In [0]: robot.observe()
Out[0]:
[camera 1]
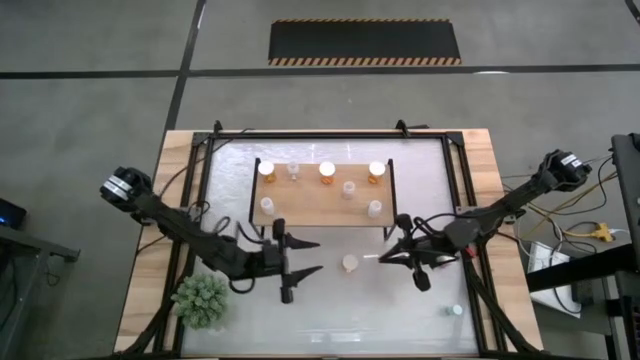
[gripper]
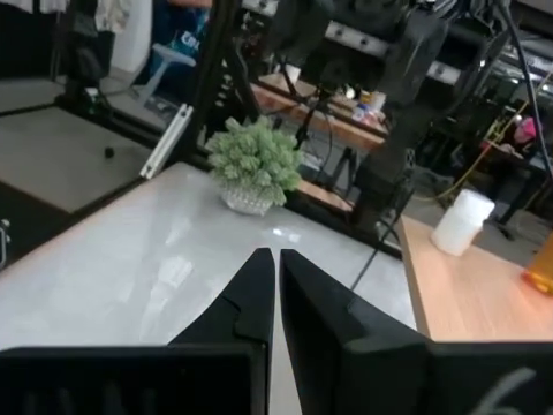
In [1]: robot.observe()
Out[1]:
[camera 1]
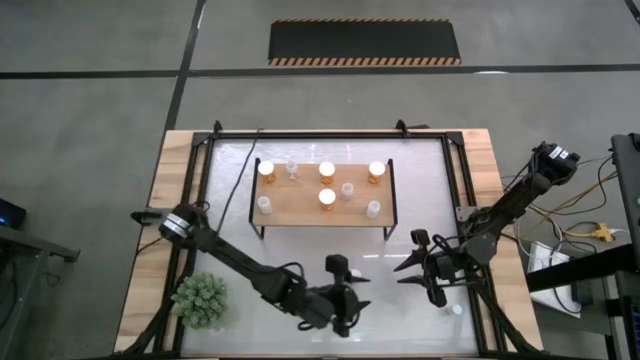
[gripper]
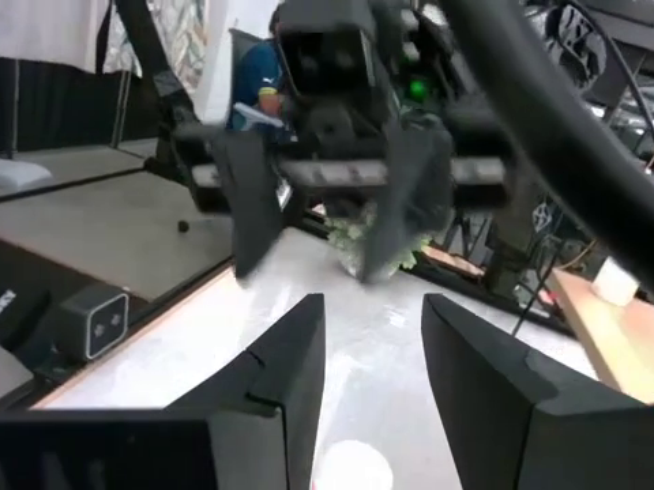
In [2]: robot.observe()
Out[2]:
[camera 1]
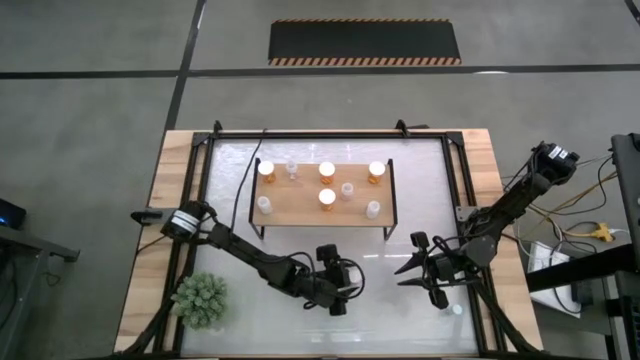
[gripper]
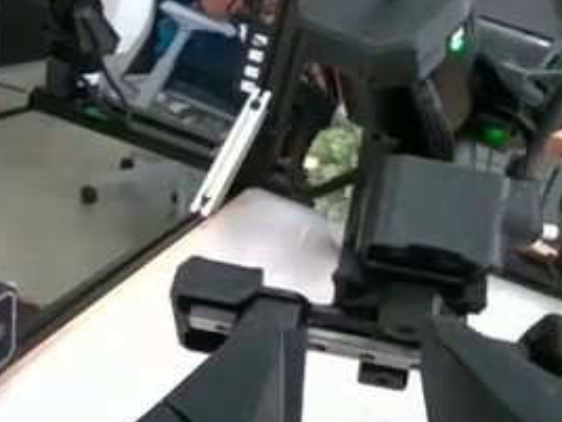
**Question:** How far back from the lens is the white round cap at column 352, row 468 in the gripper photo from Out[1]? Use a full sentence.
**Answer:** The white round cap at column 352, row 468 in the gripper photo from Out[1] has a depth from the camera of 33.0 centimetres.

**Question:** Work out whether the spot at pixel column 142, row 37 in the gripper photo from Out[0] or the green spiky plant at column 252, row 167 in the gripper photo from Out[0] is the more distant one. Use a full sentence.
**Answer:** Of the two, the spot at pixel column 142, row 37 in the gripper photo from Out[0] and the green spiky plant at column 252, row 167 in the gripper photo from Out[0], the farther is the spot at pixel column 142, row 37 in the gripper photo from Out[0].

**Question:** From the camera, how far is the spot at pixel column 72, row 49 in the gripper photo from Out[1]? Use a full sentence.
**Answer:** Along the camera's viewing axis, the spot at pixel column 72, row 49 in the gripper photo from Out[1] is 307.1 centimetres out.

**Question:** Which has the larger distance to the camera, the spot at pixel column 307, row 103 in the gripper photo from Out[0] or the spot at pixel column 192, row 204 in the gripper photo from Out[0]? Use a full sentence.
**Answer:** When the spot at pixel column 307, row 103 in the gripper photo from Out[0] and the spot at pixel column 192, row 204 in the gripper photo from Out[0] are compared by camera distance, the farther is the spot at pixel column 307, row 103 in the gripper photo from Out[0].

